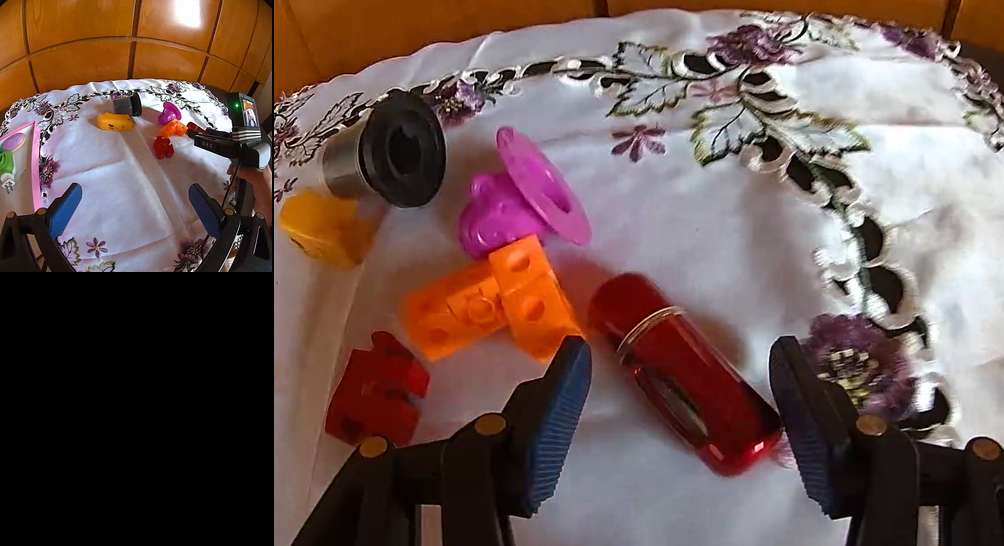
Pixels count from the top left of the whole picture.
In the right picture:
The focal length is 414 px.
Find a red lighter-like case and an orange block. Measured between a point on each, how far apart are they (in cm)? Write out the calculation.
Red lighter-like case: at (681, 371), depth ≈ 11.0 cm
Orange block: at (487, 304), depth ≈ 13.0 cm
Difference across the image ≈ 6.8 cm
Depth difference = 13.0 − 11.0 = 2.0 cm
Straight-line distance = √(difference across the image² + depth difference²) = √(6.8² + 2.0²) = 7.1 cm
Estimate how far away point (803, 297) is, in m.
0.145
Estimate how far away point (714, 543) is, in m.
0.094
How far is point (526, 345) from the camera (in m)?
0.125
